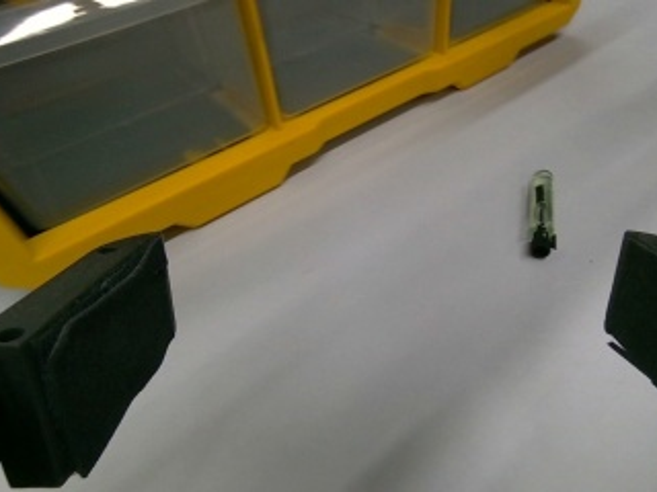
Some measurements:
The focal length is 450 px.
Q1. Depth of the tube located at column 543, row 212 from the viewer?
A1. 19 cm

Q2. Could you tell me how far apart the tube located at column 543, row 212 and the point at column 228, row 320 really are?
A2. 14 cm

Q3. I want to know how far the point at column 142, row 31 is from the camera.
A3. 17 cm

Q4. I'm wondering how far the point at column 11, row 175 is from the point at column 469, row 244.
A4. 18 cm

